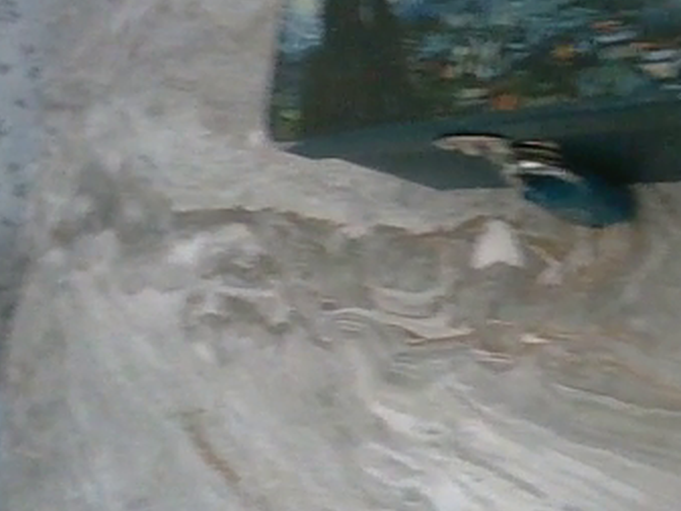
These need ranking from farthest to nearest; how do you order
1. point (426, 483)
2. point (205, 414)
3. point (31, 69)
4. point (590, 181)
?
point (31, 69) > point (205, 414) > point (426, 483) > point (590, 181)

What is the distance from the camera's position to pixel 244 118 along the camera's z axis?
17.01 inches

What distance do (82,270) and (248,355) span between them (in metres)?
0.231

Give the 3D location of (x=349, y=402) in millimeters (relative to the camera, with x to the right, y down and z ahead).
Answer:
(4, 62, 329)

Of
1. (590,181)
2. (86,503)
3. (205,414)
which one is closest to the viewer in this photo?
(590,181)

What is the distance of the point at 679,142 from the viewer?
0.189 meters

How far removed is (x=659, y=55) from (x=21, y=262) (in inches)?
24.59

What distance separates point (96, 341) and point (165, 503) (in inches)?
5.76

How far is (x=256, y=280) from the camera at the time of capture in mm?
399

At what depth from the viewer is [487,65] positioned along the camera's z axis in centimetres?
19.8

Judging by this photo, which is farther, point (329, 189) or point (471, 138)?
point (329, 189)

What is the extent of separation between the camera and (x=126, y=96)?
0.561 metres

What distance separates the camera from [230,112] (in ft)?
1.458

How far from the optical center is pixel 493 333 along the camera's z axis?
27.7cm

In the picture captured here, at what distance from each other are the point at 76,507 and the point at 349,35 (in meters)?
0.408

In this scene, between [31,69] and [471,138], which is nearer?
[471,138]

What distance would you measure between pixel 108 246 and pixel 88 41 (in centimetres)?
18.5

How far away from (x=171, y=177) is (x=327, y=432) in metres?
0.217

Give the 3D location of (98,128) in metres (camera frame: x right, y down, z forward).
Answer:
(-0.176, -0.091, 0.592)

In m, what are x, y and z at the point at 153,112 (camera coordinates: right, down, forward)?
(-0.120, -0.091, 0.522)

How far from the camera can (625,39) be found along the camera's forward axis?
0.553ft

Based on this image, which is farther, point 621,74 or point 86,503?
point 86,503

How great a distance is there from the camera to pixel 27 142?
778 mm
